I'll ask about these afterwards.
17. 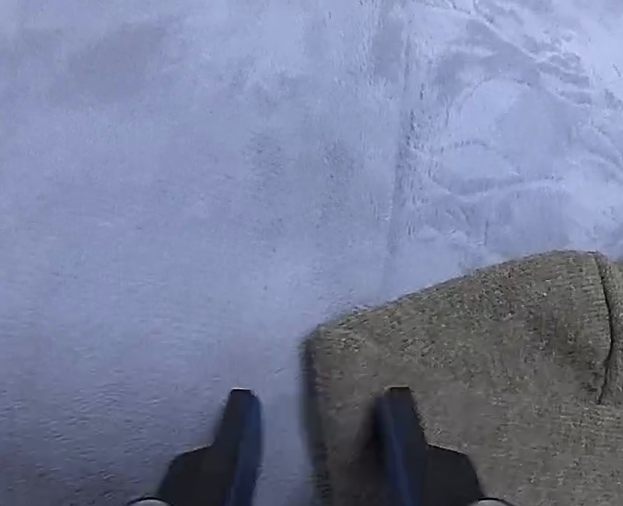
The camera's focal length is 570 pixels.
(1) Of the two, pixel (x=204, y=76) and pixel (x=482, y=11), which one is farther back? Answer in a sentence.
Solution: It would be pixel (x=482, y=11).
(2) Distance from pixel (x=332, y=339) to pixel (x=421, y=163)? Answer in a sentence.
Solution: I get 6.8 centimetres.
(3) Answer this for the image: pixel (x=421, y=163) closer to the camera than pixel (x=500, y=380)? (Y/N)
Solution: N
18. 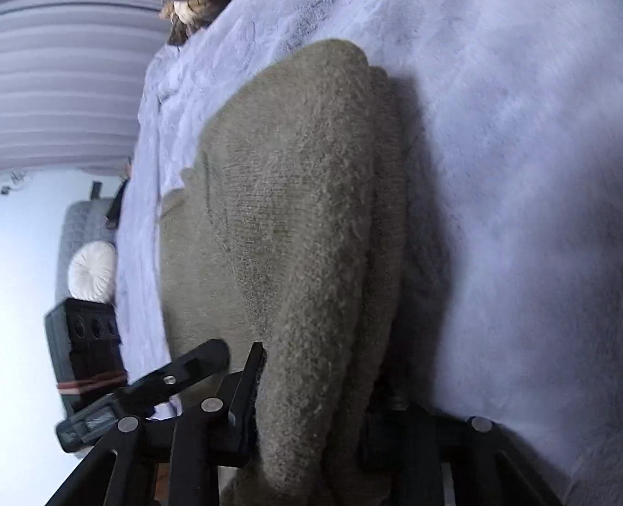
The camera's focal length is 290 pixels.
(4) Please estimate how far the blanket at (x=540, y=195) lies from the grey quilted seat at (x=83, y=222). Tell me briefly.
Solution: Just about 191.0 centimetres.
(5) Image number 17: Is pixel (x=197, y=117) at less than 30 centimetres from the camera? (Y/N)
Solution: Y
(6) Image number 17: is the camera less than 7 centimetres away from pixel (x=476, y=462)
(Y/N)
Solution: N
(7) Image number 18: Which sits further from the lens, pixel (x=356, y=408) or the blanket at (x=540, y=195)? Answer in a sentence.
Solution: Pixel (x=356, y=408), it's more distant.
